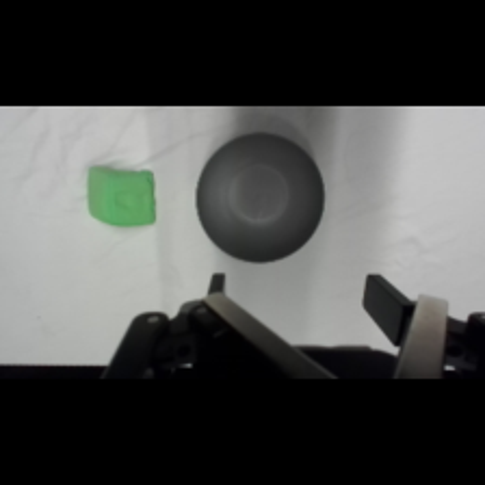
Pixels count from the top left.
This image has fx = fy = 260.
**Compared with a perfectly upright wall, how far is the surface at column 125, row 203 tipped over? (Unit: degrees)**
~52°

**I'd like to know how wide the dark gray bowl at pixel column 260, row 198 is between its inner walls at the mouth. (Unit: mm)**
~167 millimeters

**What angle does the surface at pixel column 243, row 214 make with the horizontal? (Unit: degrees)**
~2°

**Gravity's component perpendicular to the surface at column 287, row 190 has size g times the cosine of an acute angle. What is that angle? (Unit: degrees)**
~19°

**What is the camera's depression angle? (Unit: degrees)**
~75°

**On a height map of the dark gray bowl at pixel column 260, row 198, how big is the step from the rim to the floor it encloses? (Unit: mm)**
~50 millimeters

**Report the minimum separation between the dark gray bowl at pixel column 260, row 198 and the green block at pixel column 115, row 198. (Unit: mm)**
~78 millimeters

